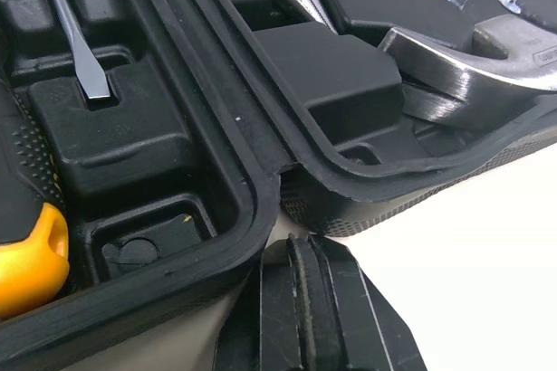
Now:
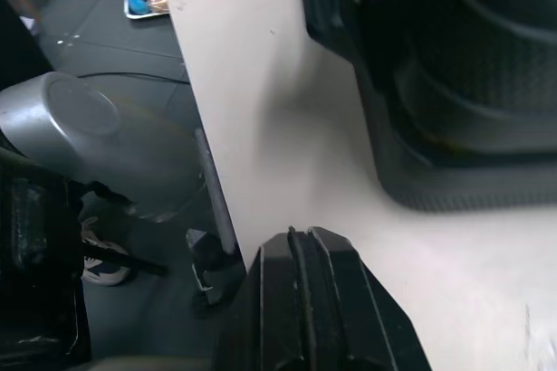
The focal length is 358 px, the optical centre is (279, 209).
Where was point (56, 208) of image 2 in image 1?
out of view
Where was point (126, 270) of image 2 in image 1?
out of view
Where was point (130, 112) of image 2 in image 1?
out of view
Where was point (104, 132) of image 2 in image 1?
out of view
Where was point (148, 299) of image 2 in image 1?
out of view
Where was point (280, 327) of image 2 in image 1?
on the gripper
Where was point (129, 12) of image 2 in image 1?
out of view
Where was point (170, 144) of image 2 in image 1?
out of view
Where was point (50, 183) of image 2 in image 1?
out of view
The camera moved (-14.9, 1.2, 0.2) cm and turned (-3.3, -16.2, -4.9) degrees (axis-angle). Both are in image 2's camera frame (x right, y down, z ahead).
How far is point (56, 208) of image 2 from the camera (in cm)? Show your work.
In image 1: out of view, so can't triangulate
Estimated depth ≈ 24.5 cm
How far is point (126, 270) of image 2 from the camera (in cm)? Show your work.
In image 1: out of view, so can't triangulate
Estimated depth ≈ 82.5 cm
